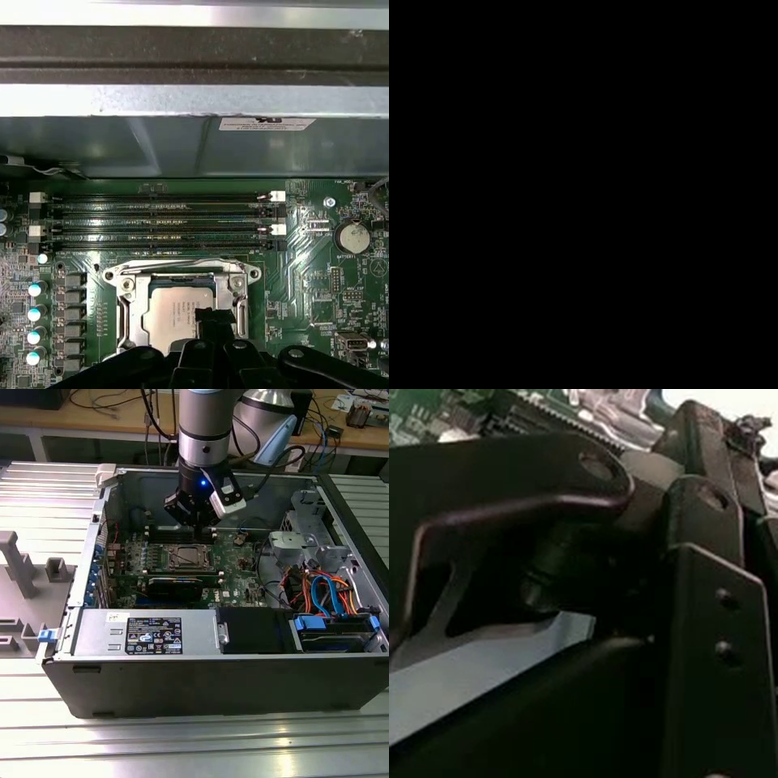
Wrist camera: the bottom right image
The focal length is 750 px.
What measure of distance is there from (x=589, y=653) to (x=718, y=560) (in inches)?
0.94

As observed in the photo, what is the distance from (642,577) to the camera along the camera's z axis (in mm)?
109

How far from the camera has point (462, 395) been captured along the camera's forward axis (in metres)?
0.207

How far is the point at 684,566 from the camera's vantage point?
0.309 feet

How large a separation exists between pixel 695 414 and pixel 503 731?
0.095m

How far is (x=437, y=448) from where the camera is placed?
97 millimetres

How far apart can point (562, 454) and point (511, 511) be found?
17mm

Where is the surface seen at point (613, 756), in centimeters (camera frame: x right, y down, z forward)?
(0.3, 1.7, 7.5)

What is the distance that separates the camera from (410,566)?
79 mm

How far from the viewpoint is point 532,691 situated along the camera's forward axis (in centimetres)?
7.9

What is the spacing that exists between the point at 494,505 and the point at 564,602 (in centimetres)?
2.2

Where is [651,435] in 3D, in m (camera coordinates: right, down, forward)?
(0.019, -0.041, 0.204)

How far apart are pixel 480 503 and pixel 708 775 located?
43 millimetres

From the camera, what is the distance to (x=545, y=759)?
72 millimetres

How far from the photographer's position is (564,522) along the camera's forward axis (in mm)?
103

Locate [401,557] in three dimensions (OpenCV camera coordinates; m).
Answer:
(-0.019, -0.003, 0.079)

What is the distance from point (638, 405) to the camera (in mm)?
193
